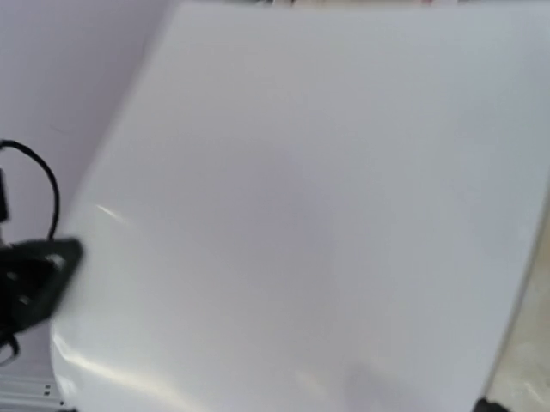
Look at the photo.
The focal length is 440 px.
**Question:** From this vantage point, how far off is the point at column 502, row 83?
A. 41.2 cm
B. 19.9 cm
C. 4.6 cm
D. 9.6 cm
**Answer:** B

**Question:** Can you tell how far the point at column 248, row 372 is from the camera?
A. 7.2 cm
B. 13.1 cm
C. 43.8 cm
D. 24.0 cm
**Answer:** D

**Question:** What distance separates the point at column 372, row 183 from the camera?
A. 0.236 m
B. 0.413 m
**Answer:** A

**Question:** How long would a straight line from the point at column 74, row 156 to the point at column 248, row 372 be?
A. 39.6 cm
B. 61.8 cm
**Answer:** B

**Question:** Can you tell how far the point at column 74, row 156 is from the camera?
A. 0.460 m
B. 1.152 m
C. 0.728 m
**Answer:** C

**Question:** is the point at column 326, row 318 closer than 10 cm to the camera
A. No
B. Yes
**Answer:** A

